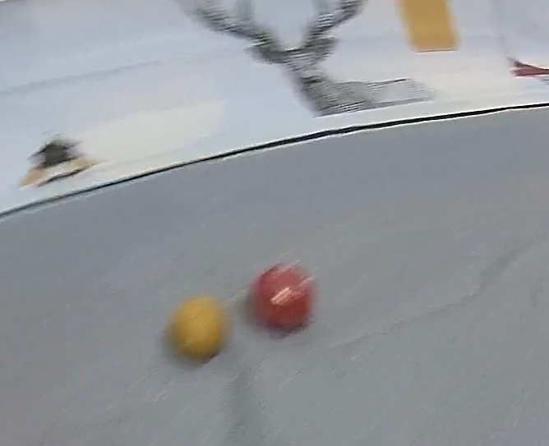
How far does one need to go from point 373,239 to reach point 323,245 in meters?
0.029

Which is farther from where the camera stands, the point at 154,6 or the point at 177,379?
the point at 154,6

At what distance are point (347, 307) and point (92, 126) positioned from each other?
0.934 feet

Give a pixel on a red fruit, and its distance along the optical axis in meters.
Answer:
[283,298], 0.272 meters

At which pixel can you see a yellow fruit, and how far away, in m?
(196, 328), 0.262 m

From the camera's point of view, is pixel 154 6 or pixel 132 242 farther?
pixel 154 6

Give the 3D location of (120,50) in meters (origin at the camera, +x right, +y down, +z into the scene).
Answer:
(-0.127, -0.149, 0.496)

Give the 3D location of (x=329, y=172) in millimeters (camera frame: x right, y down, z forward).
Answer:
(37, -35, 412)

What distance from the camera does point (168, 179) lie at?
1.345 feet

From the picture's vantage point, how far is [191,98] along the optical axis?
0.504 metres

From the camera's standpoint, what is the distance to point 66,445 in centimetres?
22.1

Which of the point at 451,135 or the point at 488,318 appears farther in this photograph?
the point at 451,135

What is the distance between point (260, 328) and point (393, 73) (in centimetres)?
35.6

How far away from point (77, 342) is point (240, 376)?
0.083 metres

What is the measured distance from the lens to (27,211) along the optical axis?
1.261 ft

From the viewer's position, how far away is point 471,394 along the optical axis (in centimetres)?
23.6

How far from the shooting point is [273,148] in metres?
0.444

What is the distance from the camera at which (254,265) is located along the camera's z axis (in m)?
0.321

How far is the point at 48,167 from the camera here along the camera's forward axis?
43.5 centimetres
